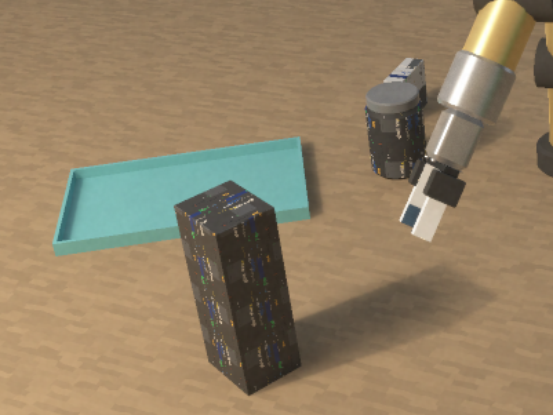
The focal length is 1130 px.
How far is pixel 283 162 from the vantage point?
1.527 m

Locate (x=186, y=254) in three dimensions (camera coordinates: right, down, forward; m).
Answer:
(-0.086, 0.045, 1.112)

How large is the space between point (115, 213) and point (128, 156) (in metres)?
0.158

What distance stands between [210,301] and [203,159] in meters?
0.477

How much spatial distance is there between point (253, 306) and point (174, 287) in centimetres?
24.4

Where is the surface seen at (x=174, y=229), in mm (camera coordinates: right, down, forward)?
(-123, 27, 1398)

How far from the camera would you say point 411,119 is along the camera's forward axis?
4.602 feet

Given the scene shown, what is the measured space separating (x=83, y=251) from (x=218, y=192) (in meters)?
0.364

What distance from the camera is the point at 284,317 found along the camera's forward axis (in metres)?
1.118

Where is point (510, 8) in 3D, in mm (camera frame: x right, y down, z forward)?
(188, -160, 897)

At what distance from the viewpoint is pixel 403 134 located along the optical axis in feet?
4.620

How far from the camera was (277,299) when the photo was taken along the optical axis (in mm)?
1104

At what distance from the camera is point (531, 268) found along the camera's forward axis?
1239mm

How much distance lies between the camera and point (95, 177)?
156.6 centimetres

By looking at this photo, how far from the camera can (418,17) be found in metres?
1.907

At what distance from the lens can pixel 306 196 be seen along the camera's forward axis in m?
1.411

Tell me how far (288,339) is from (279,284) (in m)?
0.067
